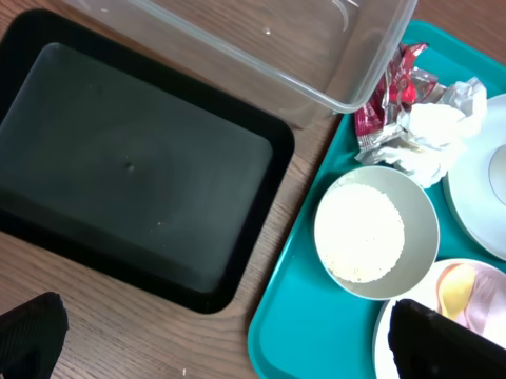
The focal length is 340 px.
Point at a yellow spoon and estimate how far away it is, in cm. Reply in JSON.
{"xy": [455, 282], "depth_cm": 35.1}
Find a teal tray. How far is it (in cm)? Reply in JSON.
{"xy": [313, 324], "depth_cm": 33.9}
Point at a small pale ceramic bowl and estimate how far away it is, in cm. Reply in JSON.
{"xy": [378, 177], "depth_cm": 32.9}
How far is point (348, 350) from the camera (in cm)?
34.1
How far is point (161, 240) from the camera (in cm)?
32.7
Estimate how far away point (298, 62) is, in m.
0.366
